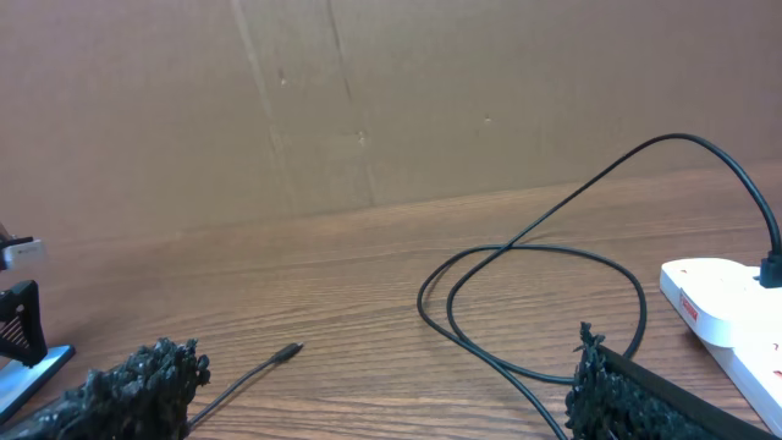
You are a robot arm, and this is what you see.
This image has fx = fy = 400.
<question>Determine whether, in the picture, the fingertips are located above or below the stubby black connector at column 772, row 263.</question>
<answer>Below.</answer>
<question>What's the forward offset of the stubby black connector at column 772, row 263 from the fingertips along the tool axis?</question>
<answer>159 millimetres.</answer>
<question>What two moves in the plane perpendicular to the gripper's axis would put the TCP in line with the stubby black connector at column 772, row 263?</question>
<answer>Right 259 millimetres and down 67 millimetres.</answer>
